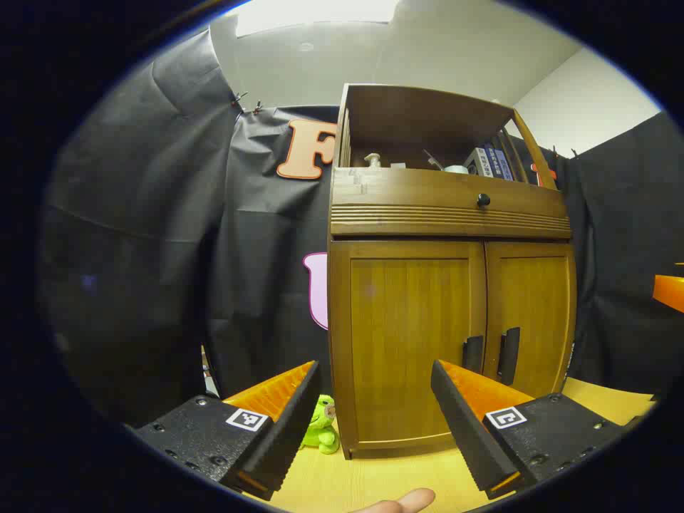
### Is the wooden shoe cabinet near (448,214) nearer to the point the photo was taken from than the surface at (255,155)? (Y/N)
Y.

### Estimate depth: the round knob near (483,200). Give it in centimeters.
31.9cm.

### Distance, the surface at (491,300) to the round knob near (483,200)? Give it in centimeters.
19.2cm.

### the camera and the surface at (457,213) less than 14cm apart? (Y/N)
N.

